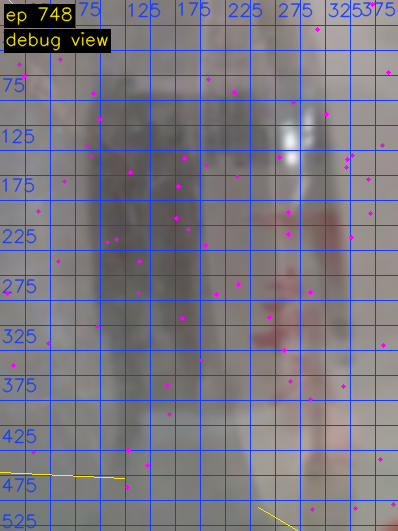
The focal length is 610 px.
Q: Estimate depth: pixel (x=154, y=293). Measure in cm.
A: about 9.6 centimeters
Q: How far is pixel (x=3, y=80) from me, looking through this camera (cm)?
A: about 9.3 centimeters
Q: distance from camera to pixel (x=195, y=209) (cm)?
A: about 9.6 centimeters
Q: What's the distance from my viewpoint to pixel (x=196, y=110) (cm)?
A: about 9.6 centimeters
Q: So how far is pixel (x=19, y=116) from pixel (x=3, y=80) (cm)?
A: about 0.6 centimeters
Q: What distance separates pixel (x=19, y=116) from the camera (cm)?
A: about 9.4 centimeters
